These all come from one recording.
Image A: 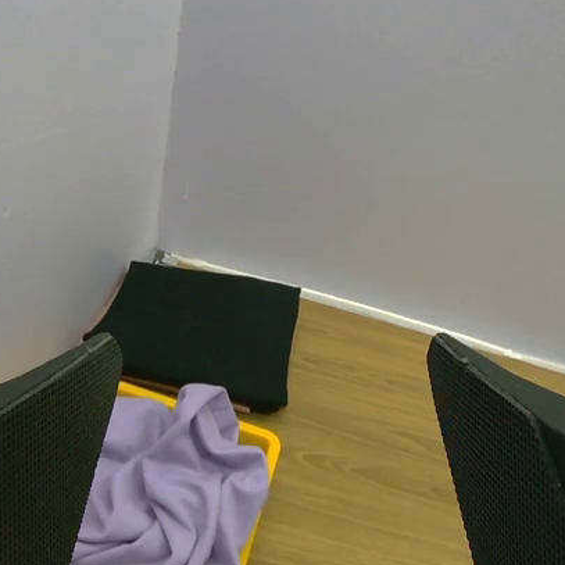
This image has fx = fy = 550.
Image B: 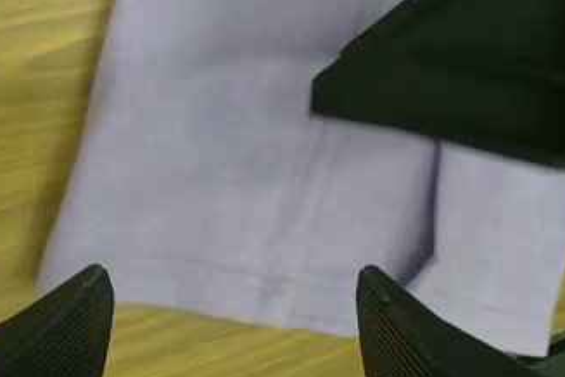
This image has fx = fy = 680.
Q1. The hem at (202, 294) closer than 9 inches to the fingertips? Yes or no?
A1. Yes

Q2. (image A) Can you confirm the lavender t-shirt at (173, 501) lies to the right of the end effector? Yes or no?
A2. No

